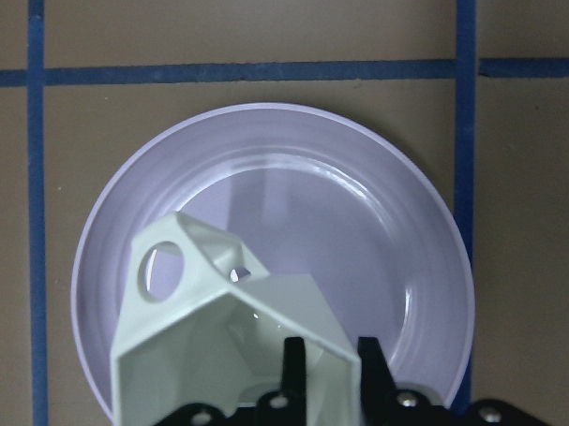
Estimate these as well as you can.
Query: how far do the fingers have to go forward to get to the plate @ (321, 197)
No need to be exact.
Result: Around 3 in.
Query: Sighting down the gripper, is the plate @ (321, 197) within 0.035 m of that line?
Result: Nope.
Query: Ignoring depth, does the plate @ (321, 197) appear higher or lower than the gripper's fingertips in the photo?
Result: Higher.
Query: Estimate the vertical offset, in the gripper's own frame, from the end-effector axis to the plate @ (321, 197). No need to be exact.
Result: 2 in up.
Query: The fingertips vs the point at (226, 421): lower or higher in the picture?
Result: Higher.
